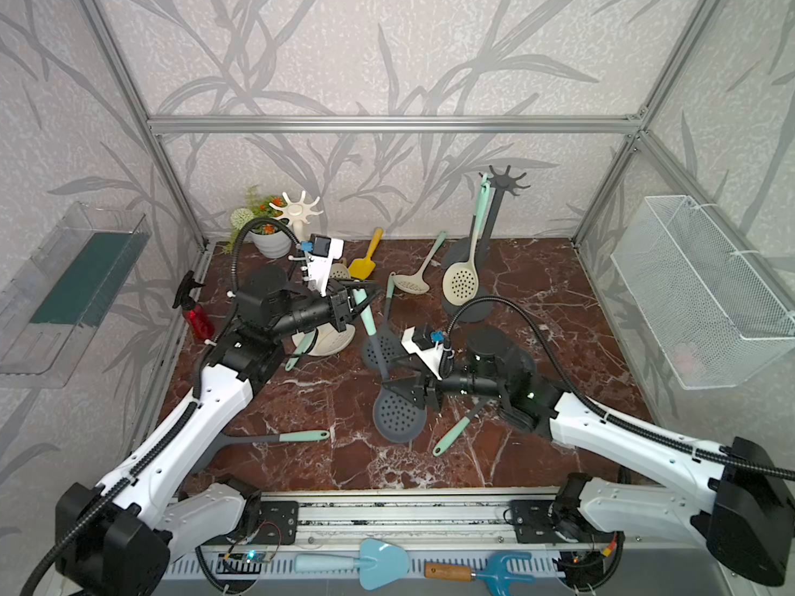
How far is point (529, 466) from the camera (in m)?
0.817
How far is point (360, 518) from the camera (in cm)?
76.8
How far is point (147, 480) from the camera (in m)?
0.412
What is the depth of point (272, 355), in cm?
55.0
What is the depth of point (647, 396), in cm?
95.4
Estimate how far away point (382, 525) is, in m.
0.758
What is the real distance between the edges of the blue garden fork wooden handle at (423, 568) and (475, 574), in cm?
8.8
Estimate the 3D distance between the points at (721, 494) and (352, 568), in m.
0.576
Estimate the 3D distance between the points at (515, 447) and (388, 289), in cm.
48.6
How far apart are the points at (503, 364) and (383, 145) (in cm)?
67.6
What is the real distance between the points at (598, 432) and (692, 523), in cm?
14.0
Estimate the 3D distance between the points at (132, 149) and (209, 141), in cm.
17.4
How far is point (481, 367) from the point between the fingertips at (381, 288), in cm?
20.1
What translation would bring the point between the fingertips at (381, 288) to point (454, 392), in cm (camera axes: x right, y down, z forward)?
11.7, 16.7, -2.2
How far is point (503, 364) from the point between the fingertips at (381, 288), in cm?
22.4
